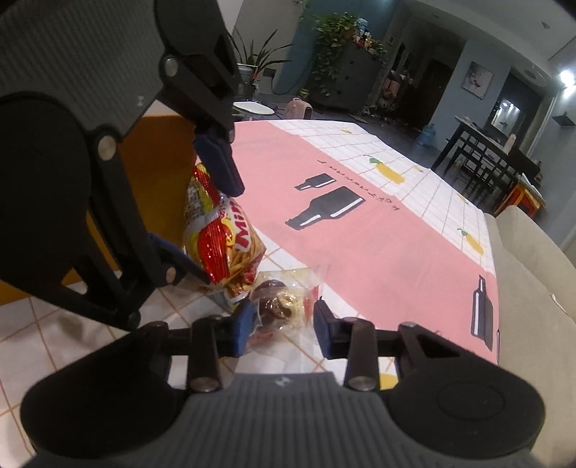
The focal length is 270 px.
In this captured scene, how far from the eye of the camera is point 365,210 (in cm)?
38.0

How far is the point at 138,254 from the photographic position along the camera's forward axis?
8.2cm

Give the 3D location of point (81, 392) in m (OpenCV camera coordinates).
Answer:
(-0.048, 0.035, 0.043)

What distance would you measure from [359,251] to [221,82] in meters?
0.236

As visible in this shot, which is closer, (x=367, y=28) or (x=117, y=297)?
(x=117, y=297)

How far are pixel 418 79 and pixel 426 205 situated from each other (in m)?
5.486

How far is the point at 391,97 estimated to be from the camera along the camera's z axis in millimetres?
4272

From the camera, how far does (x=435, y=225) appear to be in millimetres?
440

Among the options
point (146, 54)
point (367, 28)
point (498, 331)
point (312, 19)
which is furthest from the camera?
point (367, 28)

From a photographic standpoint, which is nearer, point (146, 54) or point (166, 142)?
point (146, 54)

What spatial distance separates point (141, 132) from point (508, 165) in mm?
3351

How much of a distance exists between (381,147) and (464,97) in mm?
4324

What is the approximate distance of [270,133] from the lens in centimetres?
50.2

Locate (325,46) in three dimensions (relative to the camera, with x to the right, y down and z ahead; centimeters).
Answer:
(42.7, -207.7, 228.5)

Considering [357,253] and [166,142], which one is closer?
[166,142]

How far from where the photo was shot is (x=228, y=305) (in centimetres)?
19.2

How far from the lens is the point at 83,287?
0.515 feet

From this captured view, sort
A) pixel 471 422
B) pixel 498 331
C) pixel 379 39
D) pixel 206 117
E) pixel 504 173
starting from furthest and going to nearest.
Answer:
1. pixel 379 39
2. pixel 504 173
3. pixel 498 331
4. pixel 206 117
5. pixel 471 422

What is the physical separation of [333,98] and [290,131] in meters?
2.721

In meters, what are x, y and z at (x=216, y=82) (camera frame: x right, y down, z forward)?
(-0.032, -0.077, 0.110)

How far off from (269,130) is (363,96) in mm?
3556

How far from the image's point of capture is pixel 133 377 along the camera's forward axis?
0.053m

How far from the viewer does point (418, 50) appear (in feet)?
12.887
